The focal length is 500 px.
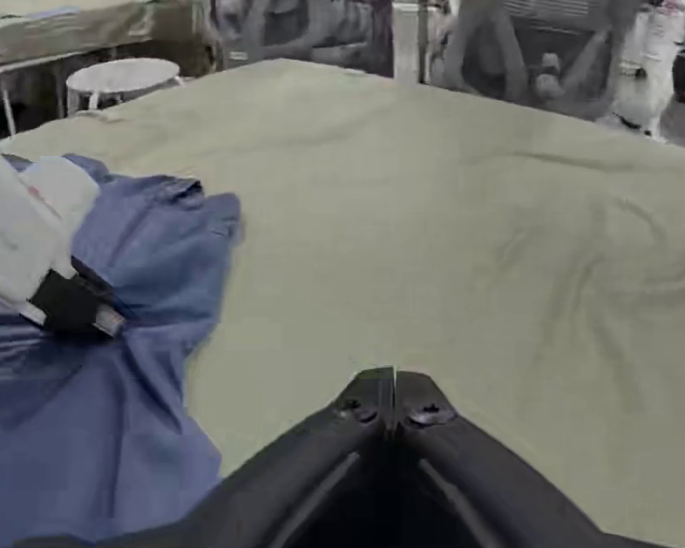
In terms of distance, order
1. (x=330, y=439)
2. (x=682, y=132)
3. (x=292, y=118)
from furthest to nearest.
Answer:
(x=682, y=132) > (x=292, y=118) > (x=330, y=439)

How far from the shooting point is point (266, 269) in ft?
1.51

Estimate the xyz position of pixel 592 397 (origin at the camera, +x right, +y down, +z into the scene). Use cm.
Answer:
(17.8, 9.9, 33.3)

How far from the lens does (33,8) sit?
1452mm

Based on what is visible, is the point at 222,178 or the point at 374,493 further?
the point at 222,178

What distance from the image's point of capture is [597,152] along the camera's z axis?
703mm

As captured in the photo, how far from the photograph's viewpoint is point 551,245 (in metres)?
0.50

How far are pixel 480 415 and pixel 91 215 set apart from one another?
0.44m

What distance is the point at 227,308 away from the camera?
414 millimetres

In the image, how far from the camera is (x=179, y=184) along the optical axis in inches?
22.48

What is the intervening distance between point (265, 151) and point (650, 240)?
517 millimetres

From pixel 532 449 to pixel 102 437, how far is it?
277mm

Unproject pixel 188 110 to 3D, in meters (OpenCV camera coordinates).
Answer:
(-0.280, -0.278, 0.825)

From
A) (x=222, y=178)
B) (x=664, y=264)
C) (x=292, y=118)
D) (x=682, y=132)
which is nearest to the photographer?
(x=664, y=264)

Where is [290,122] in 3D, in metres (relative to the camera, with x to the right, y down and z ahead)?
(-0.088, -0.243, 0.778)

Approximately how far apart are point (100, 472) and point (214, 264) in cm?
22.3

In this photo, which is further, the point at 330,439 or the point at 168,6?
the point at 168,6

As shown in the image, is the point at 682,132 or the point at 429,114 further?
the point at 682,132

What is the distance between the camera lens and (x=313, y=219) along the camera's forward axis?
0.54 metres

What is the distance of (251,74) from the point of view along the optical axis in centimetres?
103.4

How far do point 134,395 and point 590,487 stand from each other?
305mm

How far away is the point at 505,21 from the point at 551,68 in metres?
0.15

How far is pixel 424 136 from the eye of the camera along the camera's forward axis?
2.430 ft
